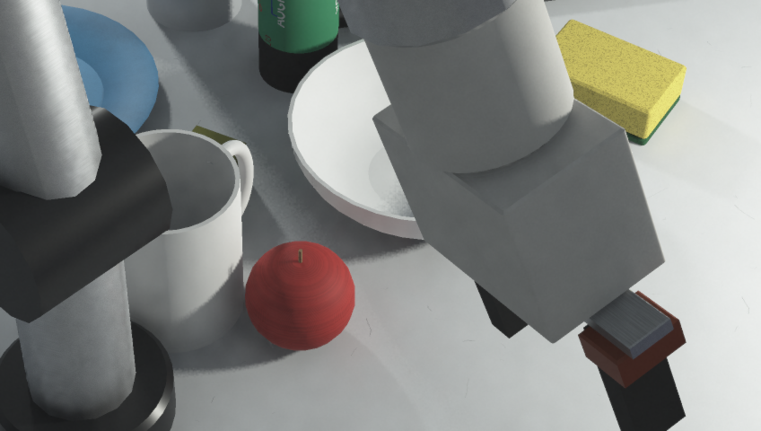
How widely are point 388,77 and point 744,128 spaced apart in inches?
30.25

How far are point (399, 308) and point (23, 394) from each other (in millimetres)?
256

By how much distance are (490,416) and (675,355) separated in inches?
5.33

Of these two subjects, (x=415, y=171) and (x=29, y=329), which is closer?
(x=415, y=171)

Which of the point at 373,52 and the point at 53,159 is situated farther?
the point at 53,159

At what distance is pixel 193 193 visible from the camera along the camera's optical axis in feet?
3.579

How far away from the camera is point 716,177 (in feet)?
3.956

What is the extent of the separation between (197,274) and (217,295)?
32mm

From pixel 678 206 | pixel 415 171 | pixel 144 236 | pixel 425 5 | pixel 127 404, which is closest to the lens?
pixel 425 5

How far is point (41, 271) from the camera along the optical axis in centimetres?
85.7

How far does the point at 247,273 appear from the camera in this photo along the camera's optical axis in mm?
1123

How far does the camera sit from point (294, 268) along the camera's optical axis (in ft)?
3.415

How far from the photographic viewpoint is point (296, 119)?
3.823 ft

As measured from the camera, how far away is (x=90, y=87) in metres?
1.240

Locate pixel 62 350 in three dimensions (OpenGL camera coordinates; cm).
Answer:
(-18.1, -7.7, -94.2)

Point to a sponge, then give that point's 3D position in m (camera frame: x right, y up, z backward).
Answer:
(620,79), at (0.177, 0.100, -1.224)

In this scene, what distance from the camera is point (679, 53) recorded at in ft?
4.267

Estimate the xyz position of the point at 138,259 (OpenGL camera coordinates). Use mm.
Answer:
(-148, -27, -1012)
